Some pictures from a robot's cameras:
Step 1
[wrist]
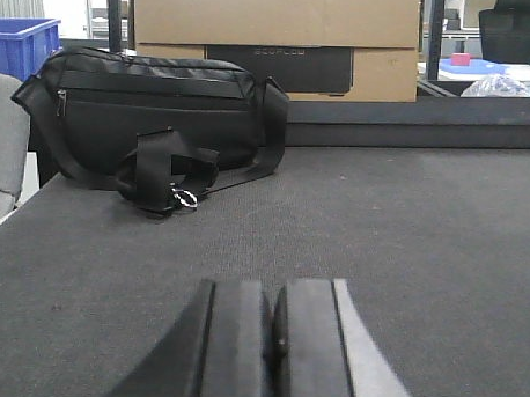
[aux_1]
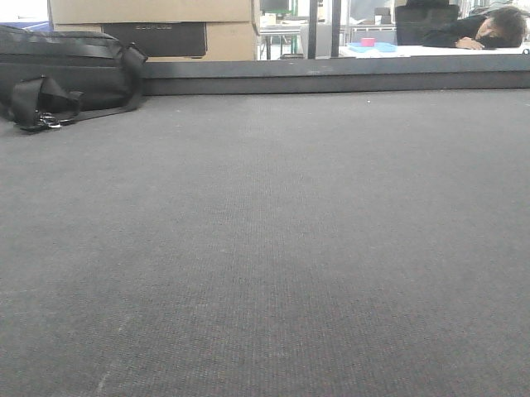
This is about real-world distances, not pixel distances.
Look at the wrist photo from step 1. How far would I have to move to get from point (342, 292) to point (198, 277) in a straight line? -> roughly 0.402 metres
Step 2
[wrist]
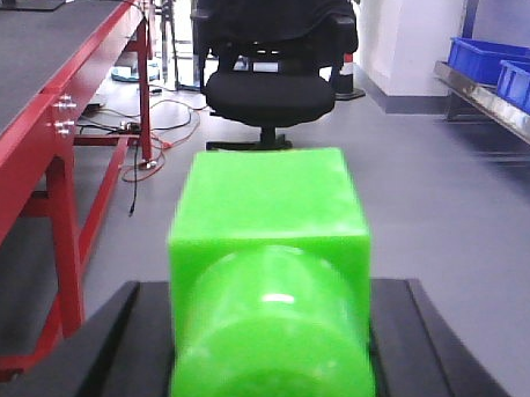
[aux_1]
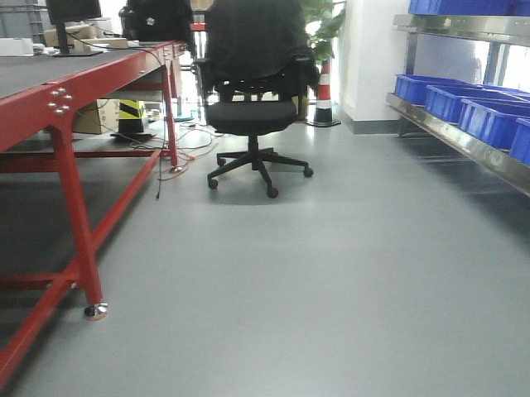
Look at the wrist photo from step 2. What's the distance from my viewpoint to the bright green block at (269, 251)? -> roughly 0.088 metres
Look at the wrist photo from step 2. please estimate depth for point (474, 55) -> roughly 2.611 metres
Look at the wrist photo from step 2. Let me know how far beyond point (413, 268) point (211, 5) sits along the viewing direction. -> roughly 0.325 metres
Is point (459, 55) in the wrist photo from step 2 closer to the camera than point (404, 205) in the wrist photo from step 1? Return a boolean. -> false
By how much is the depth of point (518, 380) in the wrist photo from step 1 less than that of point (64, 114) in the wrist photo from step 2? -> 0.687 metres
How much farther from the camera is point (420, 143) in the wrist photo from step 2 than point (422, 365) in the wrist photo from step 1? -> 2.422 metres
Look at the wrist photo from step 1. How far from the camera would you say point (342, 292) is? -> roughly 0.104 metres
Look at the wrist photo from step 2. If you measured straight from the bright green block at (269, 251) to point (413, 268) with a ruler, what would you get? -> roughly 1.891 metres
